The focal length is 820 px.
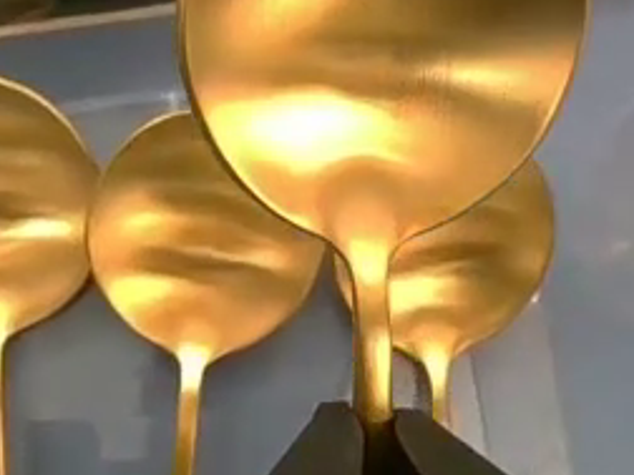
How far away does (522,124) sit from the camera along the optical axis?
10.3 cm

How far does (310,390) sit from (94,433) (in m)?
0.049

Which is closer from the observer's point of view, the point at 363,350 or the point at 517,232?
the point at 363,350

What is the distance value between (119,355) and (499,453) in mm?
91

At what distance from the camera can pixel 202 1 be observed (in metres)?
0.096

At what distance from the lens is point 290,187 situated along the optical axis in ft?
0.332

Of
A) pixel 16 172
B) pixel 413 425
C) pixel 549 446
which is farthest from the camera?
pixel 549 446

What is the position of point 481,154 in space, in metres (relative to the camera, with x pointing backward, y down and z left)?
(-0.103, -0.010, -0.020)

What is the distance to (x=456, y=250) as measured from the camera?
0.175m

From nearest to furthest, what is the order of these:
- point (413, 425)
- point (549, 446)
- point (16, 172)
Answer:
point (413, 425), point (16, 172), point (549, 446)

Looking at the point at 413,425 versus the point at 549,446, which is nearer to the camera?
the point at 413,425

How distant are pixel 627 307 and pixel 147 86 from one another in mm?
127

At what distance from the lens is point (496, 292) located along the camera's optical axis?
0.584 ft

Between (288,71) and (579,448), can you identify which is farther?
(579,448)

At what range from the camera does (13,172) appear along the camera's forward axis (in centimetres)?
16.1

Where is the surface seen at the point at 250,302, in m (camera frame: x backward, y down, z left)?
(-0.170, 0.014, 0.014)

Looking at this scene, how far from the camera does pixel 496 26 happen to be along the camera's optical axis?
0.328ft

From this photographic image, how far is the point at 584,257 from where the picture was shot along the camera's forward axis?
7.93 inches

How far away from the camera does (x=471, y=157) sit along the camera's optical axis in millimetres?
103

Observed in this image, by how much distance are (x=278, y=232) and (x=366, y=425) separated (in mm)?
75

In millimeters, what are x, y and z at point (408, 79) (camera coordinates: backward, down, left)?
(-100, -19, -11)

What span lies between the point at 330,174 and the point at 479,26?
25mm
